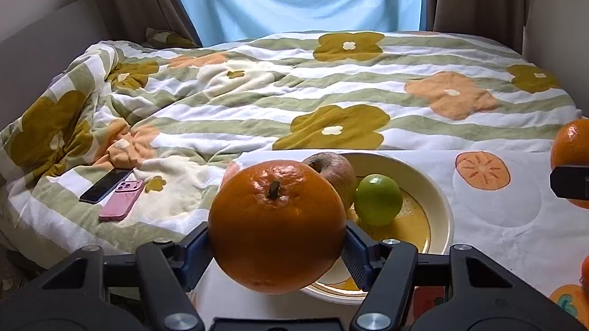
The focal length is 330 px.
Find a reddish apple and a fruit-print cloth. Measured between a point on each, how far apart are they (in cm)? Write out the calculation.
Reddish apple: at (337, 170), depth ≈ 32.7 cm
Fruit-print cloth: at (502, 214), depth ≈ 32.4 cm
Gap across the image ≈ 21.9 cm
Depth gap = 32.7 - 32.4 = 0.3 cm
Distance = sqrt(gap across the image^2 + depth gap^2) = sqrt(21.9^2 + 0.3^2) = 21.9 cm
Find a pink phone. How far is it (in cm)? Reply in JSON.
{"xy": [123, 199], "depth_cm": 71.0}
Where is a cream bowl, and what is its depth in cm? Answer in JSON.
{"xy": [440, 201], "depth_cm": 31.7}
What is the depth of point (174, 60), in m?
1.256
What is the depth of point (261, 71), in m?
1.129
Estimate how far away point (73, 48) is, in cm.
121.9
